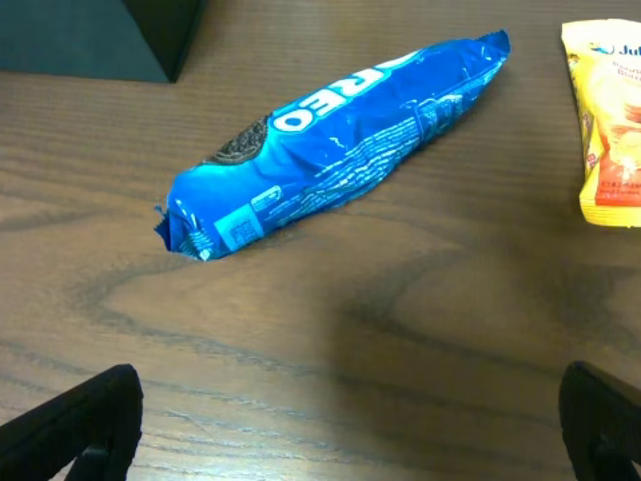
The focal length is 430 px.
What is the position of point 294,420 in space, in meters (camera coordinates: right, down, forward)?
(-0.011, 0.076, 0.185)

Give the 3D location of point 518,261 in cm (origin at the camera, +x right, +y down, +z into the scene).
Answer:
(9.4, 1.0, 20.0)

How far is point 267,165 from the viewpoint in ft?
0.622

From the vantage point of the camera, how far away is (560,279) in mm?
194

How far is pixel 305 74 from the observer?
256 millimetres

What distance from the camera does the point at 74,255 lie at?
226 mm

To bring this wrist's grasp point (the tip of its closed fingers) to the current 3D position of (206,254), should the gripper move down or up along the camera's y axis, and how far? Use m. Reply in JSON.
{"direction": "up", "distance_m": 0.028}

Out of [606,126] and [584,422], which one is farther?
[606,126]

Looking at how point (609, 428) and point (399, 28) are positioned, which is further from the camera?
point (399, 28)

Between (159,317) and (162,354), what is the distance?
18 millimetres

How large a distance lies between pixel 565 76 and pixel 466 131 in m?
0.069

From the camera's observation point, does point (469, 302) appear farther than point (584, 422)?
Yes

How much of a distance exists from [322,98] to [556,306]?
0.143 m

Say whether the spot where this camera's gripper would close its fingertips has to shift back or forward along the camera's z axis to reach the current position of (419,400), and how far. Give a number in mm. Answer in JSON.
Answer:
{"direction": "forward", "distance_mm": 87}

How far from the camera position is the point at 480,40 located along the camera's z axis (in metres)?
0.201

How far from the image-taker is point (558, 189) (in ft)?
0.693

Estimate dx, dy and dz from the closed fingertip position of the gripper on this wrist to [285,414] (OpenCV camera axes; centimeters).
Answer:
(-2.0, 4.0, 9.1)

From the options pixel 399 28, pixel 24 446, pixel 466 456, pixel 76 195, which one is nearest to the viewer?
pixel 24 446

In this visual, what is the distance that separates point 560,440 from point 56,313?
23.4 centimetres

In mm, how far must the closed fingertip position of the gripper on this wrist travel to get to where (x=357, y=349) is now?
100

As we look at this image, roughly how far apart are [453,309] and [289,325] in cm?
7.5

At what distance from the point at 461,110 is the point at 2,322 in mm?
245

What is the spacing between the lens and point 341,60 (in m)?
0.257

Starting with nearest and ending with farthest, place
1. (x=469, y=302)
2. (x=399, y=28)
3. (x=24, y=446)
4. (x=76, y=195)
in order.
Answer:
(x=24, y=446) < (x=469, y=302) < (x=76, y=195) < (x=399, y=28)

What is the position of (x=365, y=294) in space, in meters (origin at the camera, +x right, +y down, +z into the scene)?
(0.021, 0.025, 0.202)

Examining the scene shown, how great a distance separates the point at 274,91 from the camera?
253 mm

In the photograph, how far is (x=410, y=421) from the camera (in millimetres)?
179
